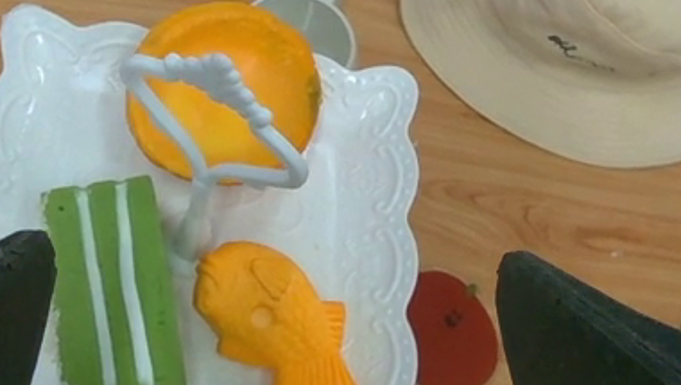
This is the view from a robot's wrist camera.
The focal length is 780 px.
(1) How far does the spot at pixel <597, 154> lie from the point of view of this shot in meters? Reply in plain English.
Solution: Close to 0.604 m.
(2) Which one is farther, camera-wise: the spot at pixel <70, 52> or the spot at pixel <626, 366>? Reply in plain English.
Solution: It's the spot at pixel <70, 52>.
(3) distance camera the spot at pixel <386, 369>
Answer in meters. Reply in plain English.
Solution: The depth is 0.247 m.
(4) Estimate the distance from the camera to the spot at pixel <423, 176>. Answer in meters. Reply in plain English.
Solution: 0.570 m from the camera.
(5) I'd like to know the distance between the spot at pixel <637, 79> and the spot at pixel <597, 154>. Answer in meters. Reply in plain English.
Solution: ~0.062 m
(6) For this image, determine the depth of the spot at pixel <637, 79>. Answer in meters. Reply in plain English.
Solution: Maybe 0.582 m.
